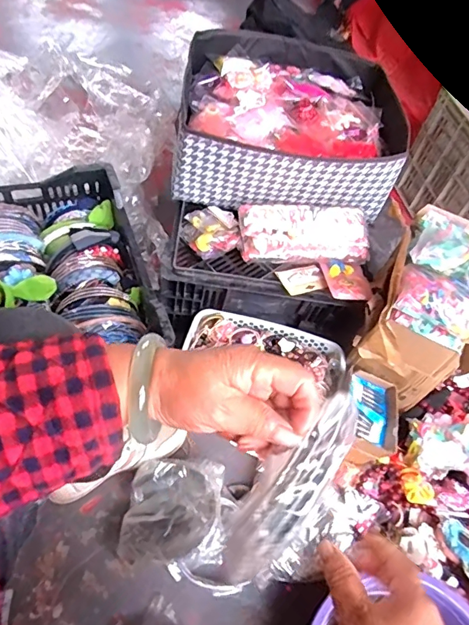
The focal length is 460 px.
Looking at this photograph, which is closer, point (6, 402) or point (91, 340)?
point (6, 402)

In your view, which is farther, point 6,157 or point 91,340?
point 6,157

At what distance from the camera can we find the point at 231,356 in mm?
295

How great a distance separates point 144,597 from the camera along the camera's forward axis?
0.682 meters

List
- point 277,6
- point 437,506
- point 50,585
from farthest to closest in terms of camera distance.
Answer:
point 277,6 > point 437,506 > point 50,585

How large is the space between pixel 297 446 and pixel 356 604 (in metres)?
0.107

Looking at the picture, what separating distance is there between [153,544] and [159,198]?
79.8 cm

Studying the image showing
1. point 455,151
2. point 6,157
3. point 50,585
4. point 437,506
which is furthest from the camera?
point 455,151

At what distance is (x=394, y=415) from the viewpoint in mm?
814

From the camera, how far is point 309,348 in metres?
0.882

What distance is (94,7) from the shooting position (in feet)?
5.282

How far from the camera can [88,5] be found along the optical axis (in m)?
1.622

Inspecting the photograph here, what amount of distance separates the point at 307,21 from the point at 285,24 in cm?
8.5

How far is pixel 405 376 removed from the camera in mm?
797

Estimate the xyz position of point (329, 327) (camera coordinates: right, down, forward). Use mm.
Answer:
(187, 30, 894)

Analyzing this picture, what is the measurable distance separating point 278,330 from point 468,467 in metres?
0.422

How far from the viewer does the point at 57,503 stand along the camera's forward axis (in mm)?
710

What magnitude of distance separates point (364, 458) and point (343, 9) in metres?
1.784

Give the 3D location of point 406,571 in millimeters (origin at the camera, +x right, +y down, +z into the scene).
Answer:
(119, 179, 316)

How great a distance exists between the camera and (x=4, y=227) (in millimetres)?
786

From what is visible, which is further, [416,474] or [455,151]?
[455,151]

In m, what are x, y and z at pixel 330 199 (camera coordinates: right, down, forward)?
(0.180, -0.211, 0.854)

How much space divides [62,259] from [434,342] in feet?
2.056
